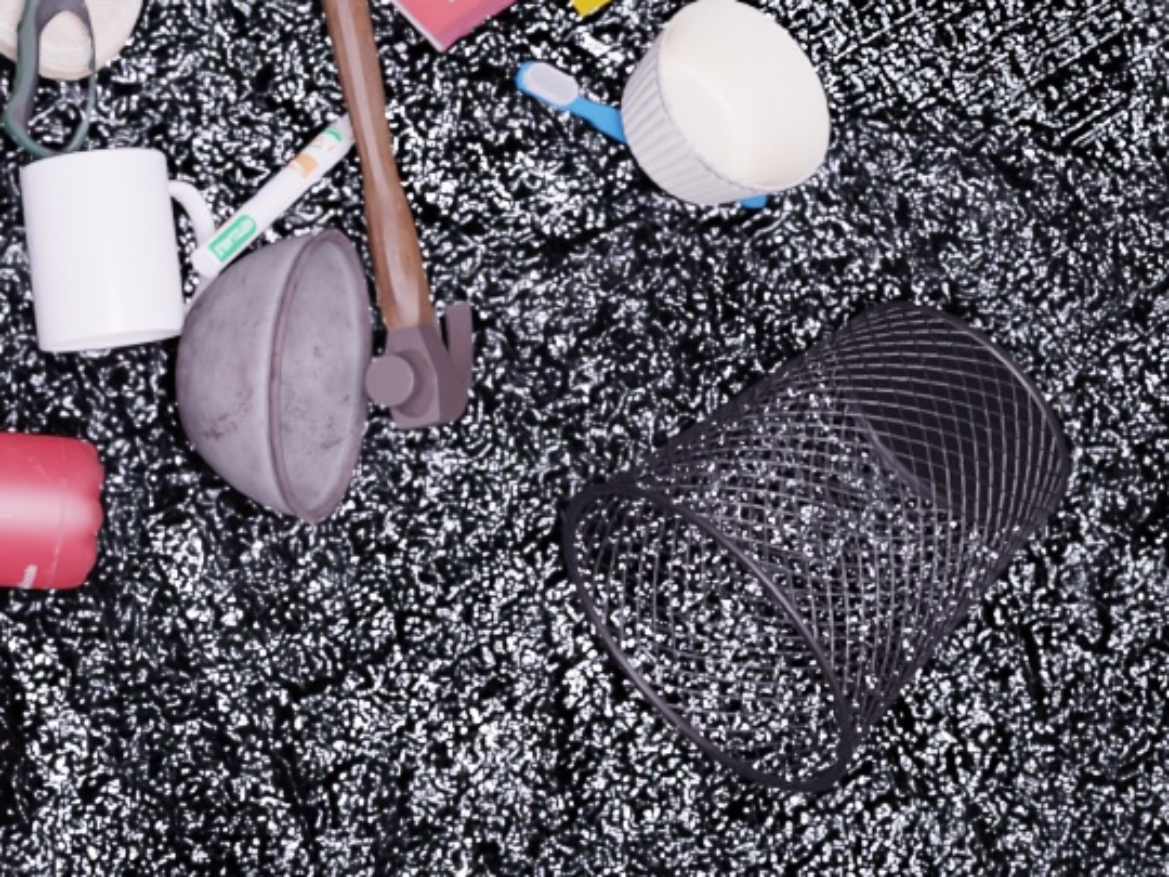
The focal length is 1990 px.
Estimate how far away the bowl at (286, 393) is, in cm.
99.6
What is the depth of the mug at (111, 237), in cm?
101.3
